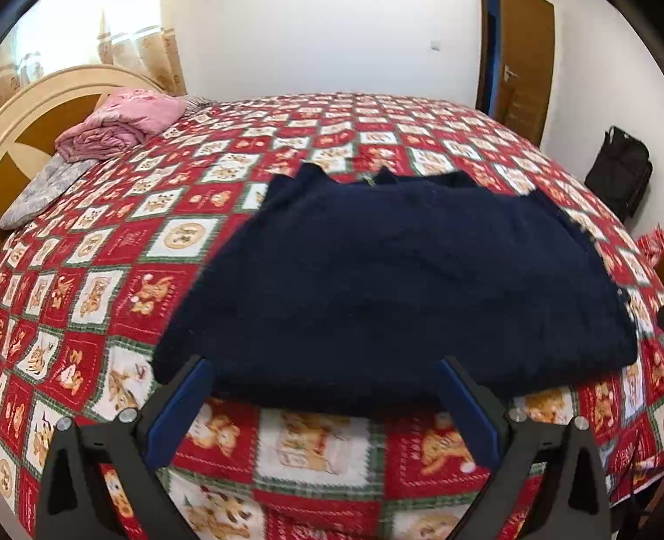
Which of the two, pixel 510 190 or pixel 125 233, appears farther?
pixel 510 190

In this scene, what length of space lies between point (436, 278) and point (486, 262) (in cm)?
6.0

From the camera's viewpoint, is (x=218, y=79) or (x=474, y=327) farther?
(x=218, y=79)

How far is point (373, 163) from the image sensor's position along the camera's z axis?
0.423 metres

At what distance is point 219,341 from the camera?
16.0cm

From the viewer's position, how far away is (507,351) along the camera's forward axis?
154 millimetres

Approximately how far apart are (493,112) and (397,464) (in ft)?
8.709

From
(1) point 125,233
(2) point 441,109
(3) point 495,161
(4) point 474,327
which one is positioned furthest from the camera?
(2) point 441,109

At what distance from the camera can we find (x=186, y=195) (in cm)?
36.2

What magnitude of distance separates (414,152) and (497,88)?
2178 millimetres

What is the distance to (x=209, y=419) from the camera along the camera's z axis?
0.521 ft

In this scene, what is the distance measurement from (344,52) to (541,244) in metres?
2.159

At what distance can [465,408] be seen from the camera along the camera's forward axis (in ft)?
0.248

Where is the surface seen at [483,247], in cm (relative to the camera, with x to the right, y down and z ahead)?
(14.3, -2.2, 22.3)

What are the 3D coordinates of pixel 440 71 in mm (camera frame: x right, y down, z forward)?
(953, -1726, 1704)

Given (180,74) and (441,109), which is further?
(180,74)

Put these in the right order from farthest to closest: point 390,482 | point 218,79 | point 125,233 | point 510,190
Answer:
point 218,79, point 510,190, point 125,233, point 390,482

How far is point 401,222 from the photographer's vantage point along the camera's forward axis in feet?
0.747

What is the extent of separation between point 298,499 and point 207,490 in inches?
2.67

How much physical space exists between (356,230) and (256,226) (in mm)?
87

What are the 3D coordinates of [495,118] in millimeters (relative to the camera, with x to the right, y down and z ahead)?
(1456, -1353, 1757)

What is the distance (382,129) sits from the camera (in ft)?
1.861

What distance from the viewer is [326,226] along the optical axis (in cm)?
23.0
